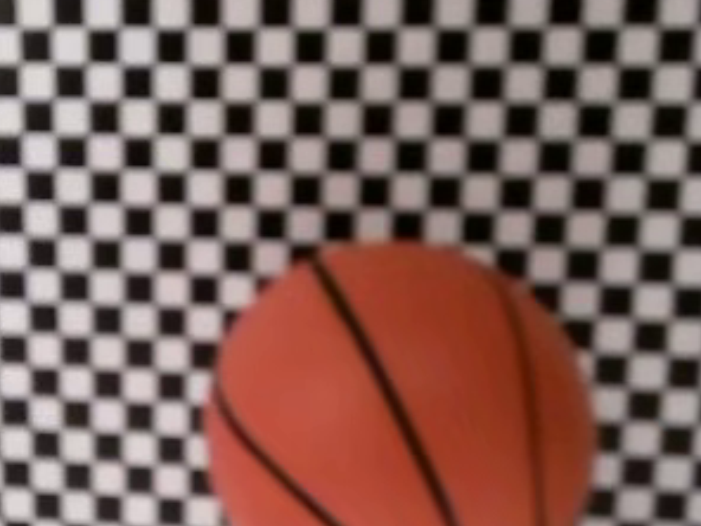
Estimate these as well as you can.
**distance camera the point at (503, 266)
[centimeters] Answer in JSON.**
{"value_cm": 16.1}

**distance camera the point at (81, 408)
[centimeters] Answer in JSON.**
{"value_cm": 15.9}

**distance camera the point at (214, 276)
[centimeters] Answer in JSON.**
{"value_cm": 15.7}

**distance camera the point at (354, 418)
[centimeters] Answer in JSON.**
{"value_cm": 11.7}

